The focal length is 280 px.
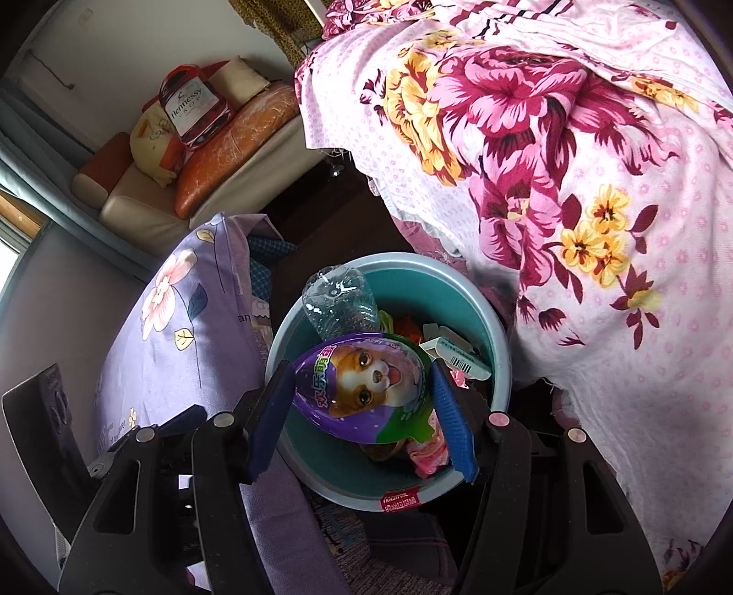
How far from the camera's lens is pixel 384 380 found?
0.331 feet

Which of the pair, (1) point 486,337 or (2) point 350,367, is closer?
(2) point 350,367

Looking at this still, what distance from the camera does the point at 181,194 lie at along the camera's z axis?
87.3 cm

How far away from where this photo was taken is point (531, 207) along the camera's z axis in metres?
0.126

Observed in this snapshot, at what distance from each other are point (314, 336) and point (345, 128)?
0.281 metres

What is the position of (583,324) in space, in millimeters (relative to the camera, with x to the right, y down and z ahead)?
(125, 16, 123)

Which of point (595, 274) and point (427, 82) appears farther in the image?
point (427, 82)

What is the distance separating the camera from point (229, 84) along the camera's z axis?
907 mm

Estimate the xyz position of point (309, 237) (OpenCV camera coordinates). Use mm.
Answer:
(-202, -224, 1054)

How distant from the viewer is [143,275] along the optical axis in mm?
887

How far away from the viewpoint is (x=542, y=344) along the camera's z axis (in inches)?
6.61

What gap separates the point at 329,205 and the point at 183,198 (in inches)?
23.03

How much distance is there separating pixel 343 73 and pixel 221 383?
380mm

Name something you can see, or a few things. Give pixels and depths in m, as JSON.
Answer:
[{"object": "shared teal bin", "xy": [497, 348], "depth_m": 0.186}]

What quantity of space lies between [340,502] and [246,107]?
4.268 ft

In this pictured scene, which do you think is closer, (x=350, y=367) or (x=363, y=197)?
(x=350, y=367)

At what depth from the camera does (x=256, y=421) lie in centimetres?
7.2

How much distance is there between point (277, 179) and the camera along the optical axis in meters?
0.946
